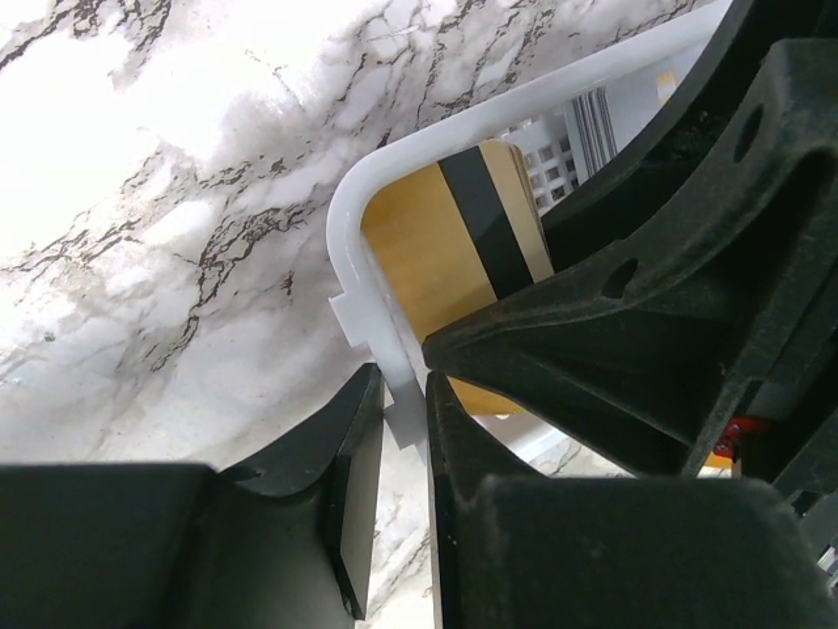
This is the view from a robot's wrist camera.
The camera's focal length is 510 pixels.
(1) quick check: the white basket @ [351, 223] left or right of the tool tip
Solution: Left
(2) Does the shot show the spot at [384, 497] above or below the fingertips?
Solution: Below
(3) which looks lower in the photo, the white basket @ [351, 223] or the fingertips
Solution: The fingertips
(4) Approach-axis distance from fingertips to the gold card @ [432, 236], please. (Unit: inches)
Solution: About 1.3 in
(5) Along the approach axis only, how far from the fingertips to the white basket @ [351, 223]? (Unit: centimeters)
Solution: About 1.7 cm
